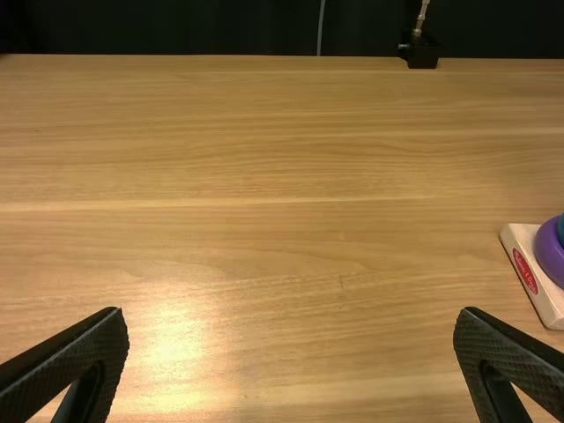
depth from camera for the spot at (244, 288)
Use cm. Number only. 24.2
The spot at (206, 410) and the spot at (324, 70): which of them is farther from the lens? spot at (324, 70)
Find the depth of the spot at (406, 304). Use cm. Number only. 23.7
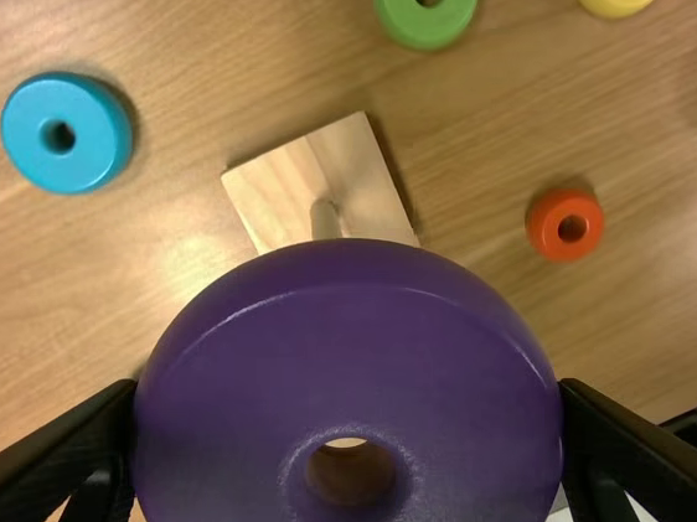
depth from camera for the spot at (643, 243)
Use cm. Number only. 31.2
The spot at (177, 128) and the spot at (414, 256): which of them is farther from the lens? spot at (177, 128)
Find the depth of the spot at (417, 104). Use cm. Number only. 27.0
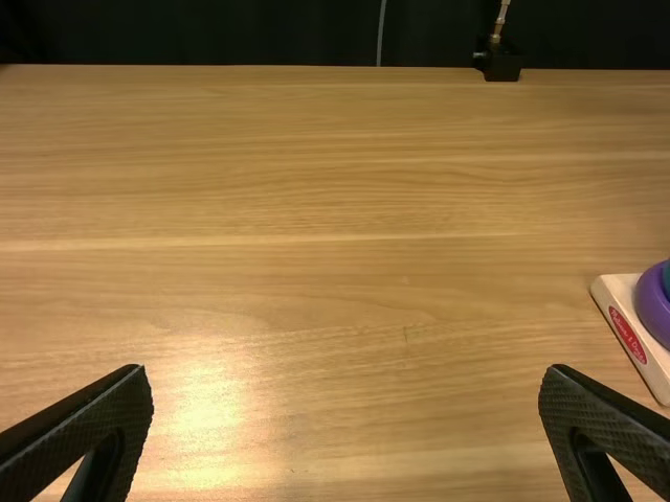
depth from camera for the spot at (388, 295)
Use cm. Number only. 27.1
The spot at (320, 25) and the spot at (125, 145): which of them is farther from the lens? spot at (320, 25)
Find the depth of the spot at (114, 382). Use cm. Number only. 7.3
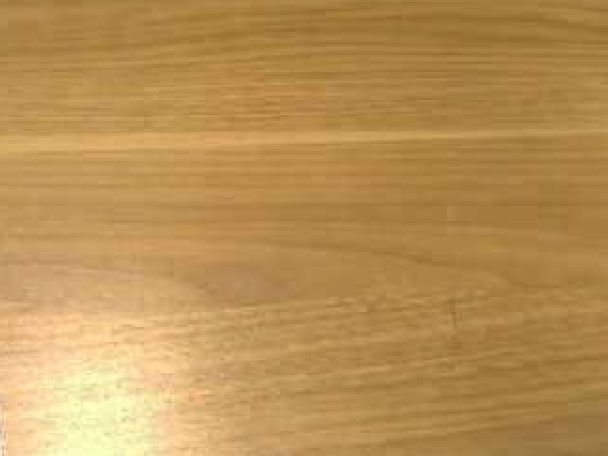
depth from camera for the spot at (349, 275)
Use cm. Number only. 26.1
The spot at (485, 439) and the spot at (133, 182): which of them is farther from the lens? spot at (133, 182)
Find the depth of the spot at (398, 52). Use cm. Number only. 34.8
